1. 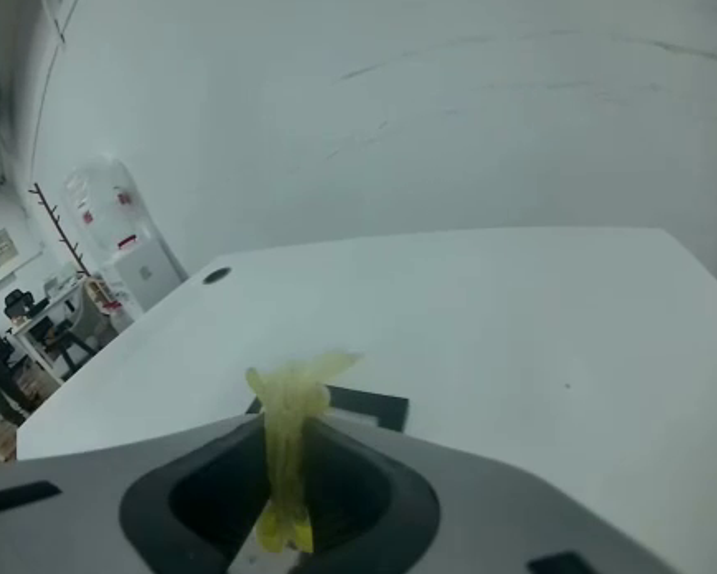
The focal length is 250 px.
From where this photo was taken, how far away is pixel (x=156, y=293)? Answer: 38.7 inches
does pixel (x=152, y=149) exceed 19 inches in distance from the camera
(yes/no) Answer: Yes
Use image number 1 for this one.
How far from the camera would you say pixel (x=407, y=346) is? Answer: 8.6 inches
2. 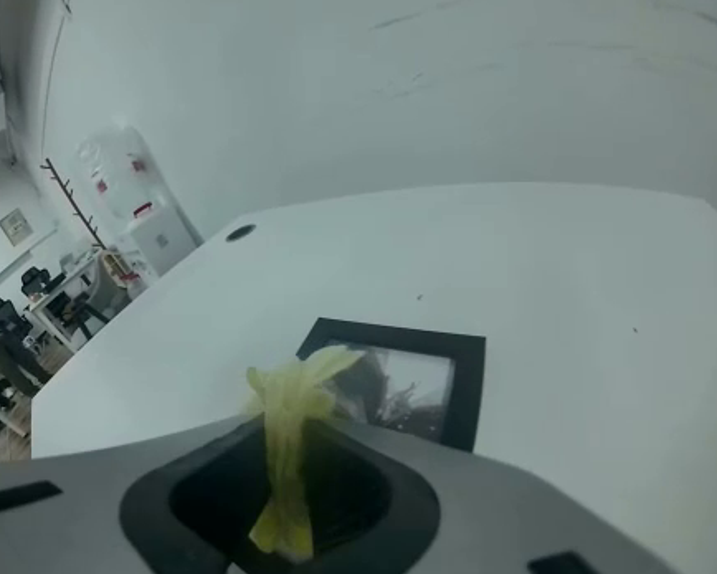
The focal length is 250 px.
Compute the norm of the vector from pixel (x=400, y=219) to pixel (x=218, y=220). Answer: 37.0 inches
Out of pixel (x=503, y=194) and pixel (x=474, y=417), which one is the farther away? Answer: Pixel (x=503, y=194)
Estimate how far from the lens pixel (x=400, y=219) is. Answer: 12.7 inches
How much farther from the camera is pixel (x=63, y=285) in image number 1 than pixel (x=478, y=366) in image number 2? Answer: 52.4 inches
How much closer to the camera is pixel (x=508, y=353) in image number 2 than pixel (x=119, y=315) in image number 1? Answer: 47.1 inches
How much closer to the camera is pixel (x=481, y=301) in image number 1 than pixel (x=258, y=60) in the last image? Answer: 9.8 inches
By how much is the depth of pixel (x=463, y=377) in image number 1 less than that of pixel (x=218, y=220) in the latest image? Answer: 30.5 inches
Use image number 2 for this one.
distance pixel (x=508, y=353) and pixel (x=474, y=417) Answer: 2.2 inches
